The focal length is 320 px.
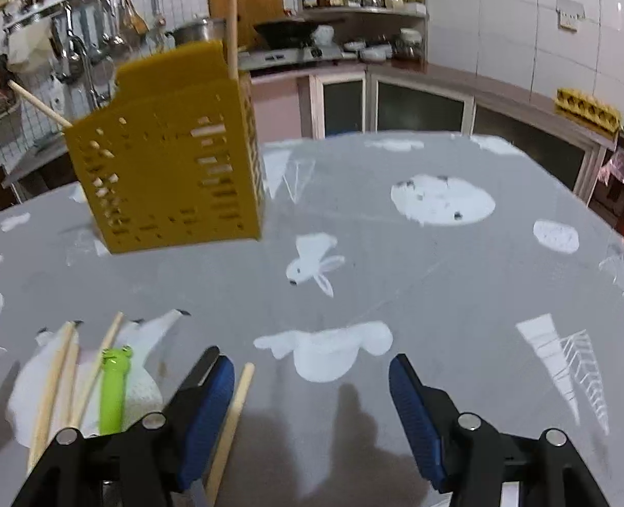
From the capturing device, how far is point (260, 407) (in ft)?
0.483

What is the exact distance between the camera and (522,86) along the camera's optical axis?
1170mm

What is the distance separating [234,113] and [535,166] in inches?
16.91

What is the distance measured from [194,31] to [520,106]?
1.207m

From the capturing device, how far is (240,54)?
1061mm

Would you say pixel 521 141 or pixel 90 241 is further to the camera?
pixel 521 141

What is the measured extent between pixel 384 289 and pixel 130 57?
1546 mm

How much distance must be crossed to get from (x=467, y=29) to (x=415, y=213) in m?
1.688

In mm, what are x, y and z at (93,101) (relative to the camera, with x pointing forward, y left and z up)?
(1052, 972, 705)

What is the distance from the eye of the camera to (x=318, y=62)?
3.965ft

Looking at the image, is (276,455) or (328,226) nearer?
(276,455)

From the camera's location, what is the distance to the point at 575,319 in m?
0.170

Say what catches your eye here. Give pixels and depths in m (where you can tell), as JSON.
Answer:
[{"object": "chopstick", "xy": [227, 432]}, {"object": "table", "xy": [463, 268], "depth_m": 0.219}, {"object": "green frog-handled utensil", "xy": [114, 386], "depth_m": 0.146}]

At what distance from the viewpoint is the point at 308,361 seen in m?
0.168

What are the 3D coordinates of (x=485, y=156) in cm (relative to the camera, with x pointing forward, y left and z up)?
(38.4, -24.3, 14.1)

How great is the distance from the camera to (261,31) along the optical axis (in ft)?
3.842

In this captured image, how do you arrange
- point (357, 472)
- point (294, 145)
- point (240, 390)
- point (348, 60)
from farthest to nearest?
1. point (348, 60)
2. point (294, 145)
3. point (240, 390)
4. point (357, 472)

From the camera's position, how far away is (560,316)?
0.571ft
